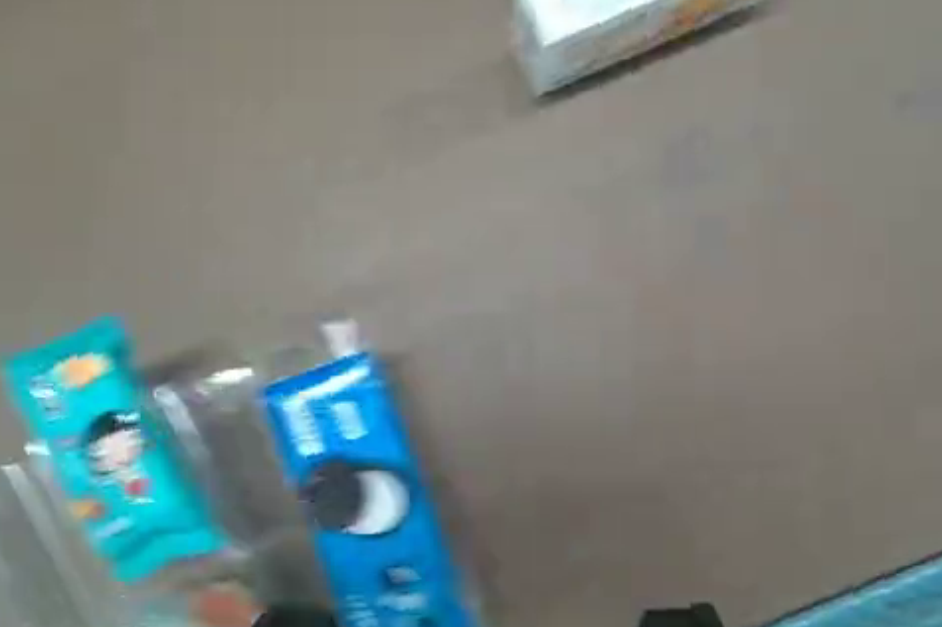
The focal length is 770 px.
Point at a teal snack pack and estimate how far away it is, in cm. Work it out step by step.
Pixel: (76, 394)
Opposite edges: (56, 340), (164, 564)
Span in the image = √((164 - 56)² + (564 - 340)²) = 249 px
Physical span ≈ 12.0 cm
Depth = focal length × physical span / span in the image = 770 × 12.0 / 249 = 37.1 cm
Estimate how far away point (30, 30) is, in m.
0.46
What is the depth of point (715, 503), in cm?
51.1
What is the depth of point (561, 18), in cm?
39.1
